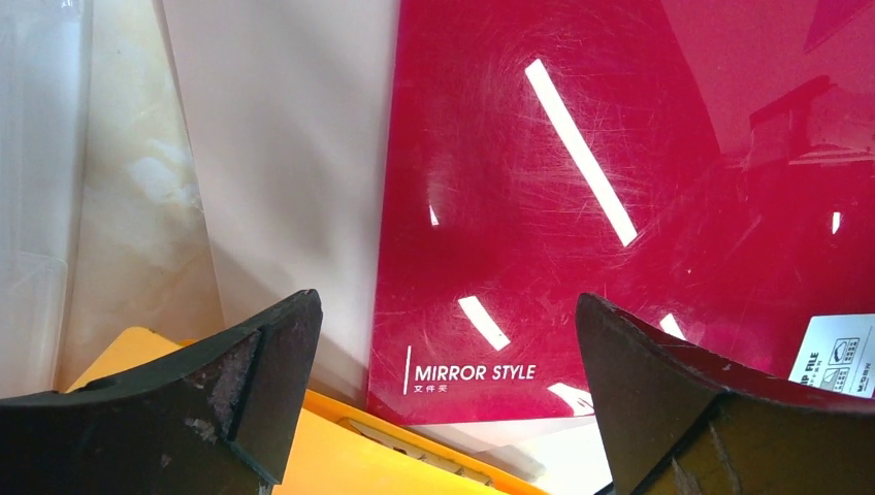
Input: Someone behind the camera has a finger on the glossy red plastic folder seen at [633, 136]. Should I tell them to slide it right or left to reach the small white label seen at [837, 351]?
[A] left [B] right
Output: [B]
Input: Suppose another picture is butted against this photo's left edge. Is the small white label seen at [837, 351] nearer that shared border than the opposite edge?
[A] yes [B] no
Output: [B]
Input: Plotting raw top-origin pixel (x, y) centers on a standard y-up chart, which point sits nearer the chart's bottom, the small white label seen at [837, 351] or the glossy red plastic folder seen at [633, 136]?
[A] the glossy red plastic folder [B] the small white label
Output: [A]
